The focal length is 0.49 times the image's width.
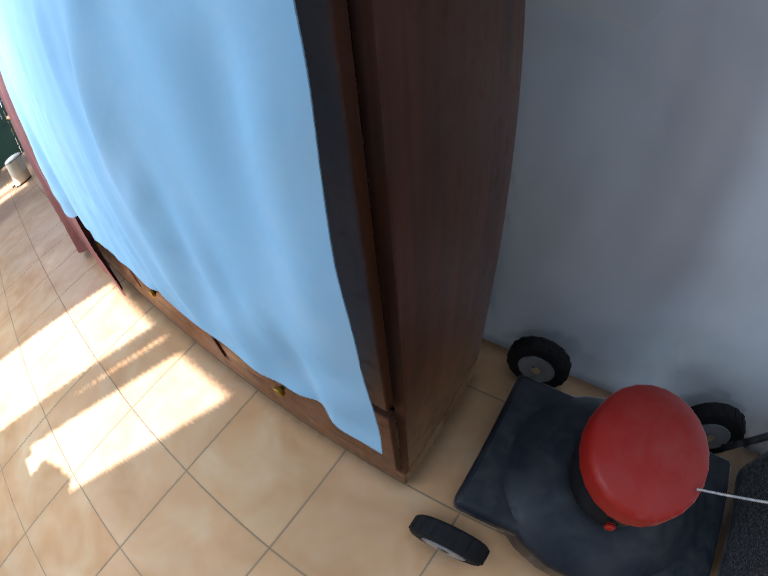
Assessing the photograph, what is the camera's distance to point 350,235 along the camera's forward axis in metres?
0.309

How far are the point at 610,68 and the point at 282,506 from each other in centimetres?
116.5

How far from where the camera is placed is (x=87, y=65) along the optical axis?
244mm

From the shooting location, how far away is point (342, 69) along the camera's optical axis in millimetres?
208

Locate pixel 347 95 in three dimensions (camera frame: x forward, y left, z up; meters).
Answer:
(0.223, 0.024, 0.125)

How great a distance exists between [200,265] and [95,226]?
646 millimetres

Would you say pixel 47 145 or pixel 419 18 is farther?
pixel 47 145

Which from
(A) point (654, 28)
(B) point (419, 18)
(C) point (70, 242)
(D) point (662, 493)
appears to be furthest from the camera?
(C) point (70, 242)

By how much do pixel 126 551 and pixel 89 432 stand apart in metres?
0.456

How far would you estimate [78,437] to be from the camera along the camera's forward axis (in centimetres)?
93.6

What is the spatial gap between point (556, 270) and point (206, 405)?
3.444 ft

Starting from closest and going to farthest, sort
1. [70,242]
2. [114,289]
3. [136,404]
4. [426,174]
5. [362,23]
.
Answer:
[362,23], [426,174], [136,404], [114,289], [70,242]

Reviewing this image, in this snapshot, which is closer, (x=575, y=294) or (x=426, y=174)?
(x=426, y=174)

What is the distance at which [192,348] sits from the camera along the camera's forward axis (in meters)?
1.191

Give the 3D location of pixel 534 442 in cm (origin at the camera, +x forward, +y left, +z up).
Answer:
(73.8, -33.0, -33.9)

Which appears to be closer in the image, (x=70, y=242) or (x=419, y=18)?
(x=419, y=18)

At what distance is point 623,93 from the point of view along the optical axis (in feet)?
1.610

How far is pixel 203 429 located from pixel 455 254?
3.028ft

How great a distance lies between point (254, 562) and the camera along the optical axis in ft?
2.346

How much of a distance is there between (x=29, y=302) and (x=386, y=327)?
2228mm

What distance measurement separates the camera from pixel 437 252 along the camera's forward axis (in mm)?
418

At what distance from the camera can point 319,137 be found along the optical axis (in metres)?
0.254

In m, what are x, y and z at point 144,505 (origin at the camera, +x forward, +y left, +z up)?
(0.800, 0.681, -0.618)
